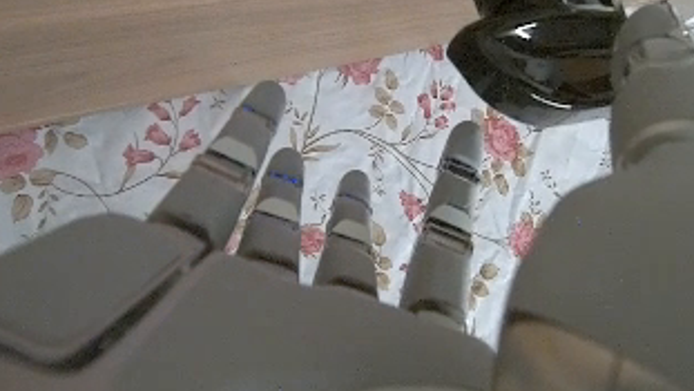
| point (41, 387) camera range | 2.1 in. |
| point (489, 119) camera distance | 25.0 in. |
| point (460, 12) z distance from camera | 21.7 in. |
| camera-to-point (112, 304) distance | 2.5 in. |
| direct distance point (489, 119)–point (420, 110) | 3.8 in. |
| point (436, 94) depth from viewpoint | 24.7 in. |
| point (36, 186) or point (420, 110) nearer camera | Point (36, 186). |
